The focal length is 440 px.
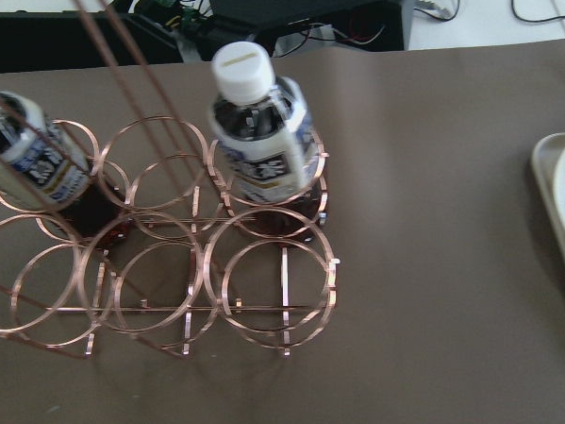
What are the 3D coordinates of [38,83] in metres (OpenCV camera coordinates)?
(-0.307, -0.161, 0.547)

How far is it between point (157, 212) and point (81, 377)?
0.163 m

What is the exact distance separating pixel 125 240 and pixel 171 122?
15.1 centimetres

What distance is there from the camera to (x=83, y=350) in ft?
1.273

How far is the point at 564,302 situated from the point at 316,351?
0.216 m

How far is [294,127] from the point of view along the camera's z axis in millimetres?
279

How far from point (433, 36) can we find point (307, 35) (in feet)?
0.667

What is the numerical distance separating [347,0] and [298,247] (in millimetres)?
324

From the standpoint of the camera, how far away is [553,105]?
0.472m

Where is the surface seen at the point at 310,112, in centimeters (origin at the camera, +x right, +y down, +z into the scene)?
(3.2, -11.1, 49.2)

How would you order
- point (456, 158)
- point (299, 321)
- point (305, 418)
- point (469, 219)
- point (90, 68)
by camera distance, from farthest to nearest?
point (90, 68), point (456, 158), point (469, 219), point (299, 321), point (305, 418)

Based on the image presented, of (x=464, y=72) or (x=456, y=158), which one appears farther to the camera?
(x=464, y=72)

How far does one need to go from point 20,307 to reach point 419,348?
0.365 meters

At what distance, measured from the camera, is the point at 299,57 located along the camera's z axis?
1.748 ft

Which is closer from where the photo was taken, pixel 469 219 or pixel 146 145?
pixel 469 219

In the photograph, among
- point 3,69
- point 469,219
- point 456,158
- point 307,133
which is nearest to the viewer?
point 307,133

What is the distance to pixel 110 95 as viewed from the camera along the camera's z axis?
0.528 m

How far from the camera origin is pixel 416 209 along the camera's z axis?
0.428m

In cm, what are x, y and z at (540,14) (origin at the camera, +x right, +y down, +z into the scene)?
(40.3, -30.9, 68.7)

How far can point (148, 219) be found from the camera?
0.448m

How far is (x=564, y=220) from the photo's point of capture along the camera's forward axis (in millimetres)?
402

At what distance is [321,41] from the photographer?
2.086 ft
